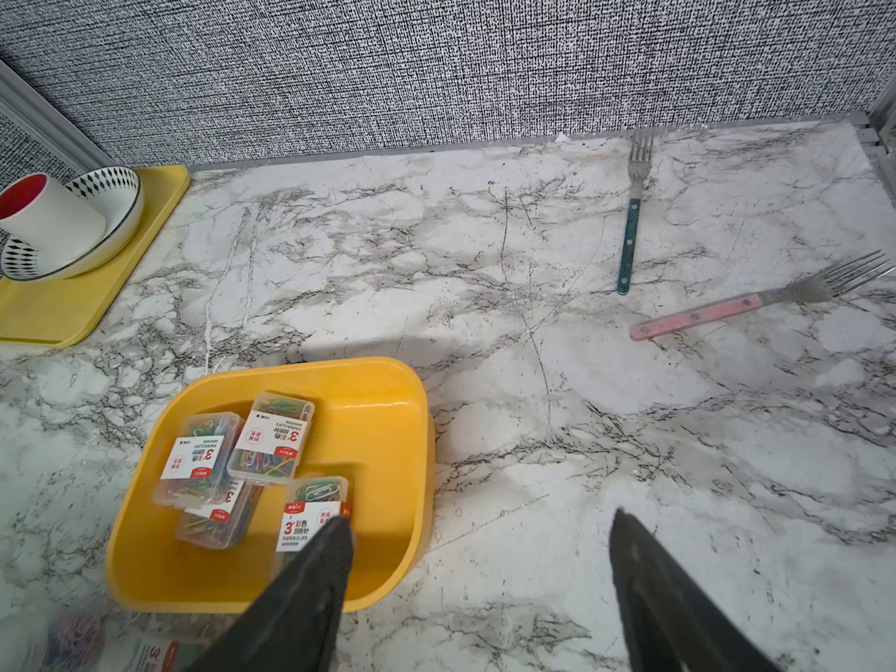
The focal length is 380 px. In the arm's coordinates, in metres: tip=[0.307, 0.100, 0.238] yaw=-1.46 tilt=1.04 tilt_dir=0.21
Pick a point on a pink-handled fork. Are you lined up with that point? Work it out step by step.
Pink-handled fork: at (840, 278)
Going straight down, the gripper lands at: (532, 570)
Gap right in the image ≈ 0.302 m
Gap up in the image ≈ 0.220 m
Image right, in the arm's axes = (cos(yaw), sin(yaw)) = (cos(-1.46), sin(-1.46)) = (0.111, -0.994)
Image up, in the arm's axes = (-sin(yaw), cos(yaw)) = (0.994, 0.111)
Move = gap right · image right + gap up · image up = 0.302 · (0.111, -0.994) + 0.220 · (0.994, 0.111) = (0.252, -0.276) m
New position = tip + move = (0.307, 0.100) + (0.252, -0.276) = (0.559, -0.176) m
Distance to move = √(0.252² + (-0.276)²) = 0.374 m
Lined up (within 0.02 m)? 0.374 ≥ 0.02, so no
